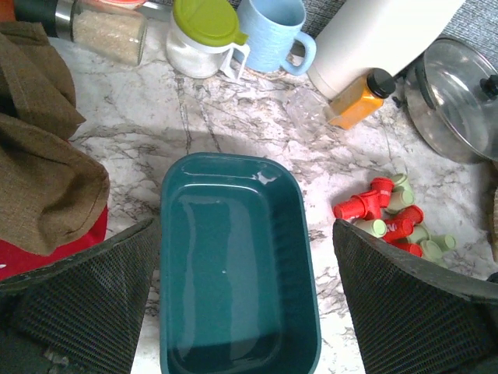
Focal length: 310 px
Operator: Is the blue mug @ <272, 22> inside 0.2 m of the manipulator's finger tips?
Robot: Nope
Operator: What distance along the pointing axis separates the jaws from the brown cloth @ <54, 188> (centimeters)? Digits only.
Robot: 8
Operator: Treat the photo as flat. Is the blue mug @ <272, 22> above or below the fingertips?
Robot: Above
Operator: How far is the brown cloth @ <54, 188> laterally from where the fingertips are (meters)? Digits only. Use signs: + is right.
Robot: -0.16
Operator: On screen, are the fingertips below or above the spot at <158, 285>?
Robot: Above
